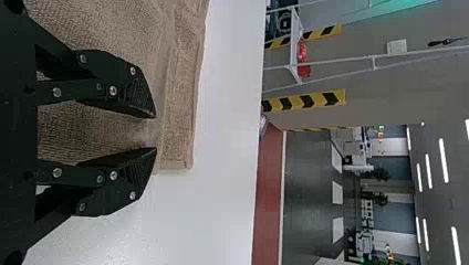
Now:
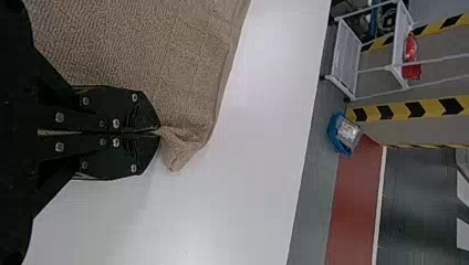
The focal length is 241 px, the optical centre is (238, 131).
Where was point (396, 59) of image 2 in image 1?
[293, 59]
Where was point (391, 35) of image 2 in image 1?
[286, 37]
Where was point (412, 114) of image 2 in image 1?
[305, 105]
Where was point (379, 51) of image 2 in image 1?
[278, 50]
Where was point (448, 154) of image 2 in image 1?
[326, 132]
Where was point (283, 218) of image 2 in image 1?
[249, 225]
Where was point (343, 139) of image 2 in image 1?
hidden
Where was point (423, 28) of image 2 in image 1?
[309, 33]
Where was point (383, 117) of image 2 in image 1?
[284, 108]
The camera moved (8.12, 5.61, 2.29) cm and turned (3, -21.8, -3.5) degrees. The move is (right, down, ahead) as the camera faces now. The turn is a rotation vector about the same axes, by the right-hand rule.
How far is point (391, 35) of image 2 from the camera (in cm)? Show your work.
Match in image 1: (286, 37)
Lens distortion: small
Without the rotation = (286, 37) rotated by (-3, 21.8, 3.5) degrees = (399, 43)
Shift in x = 399 − 391 = 8 px, too small to triangulate
Estimated depth ≈ 195.6 cm
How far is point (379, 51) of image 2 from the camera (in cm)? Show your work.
Match in image 1: (278, 50)
Lens distortion: small
Without the rotation = (278, 50) rotated by (-3, 21.8, 3.5) degrees = (388, 59)
Shift in x = 388 − 379 = 9 px, too small to triangulate
Estimated depth ≈ 198.1 cm
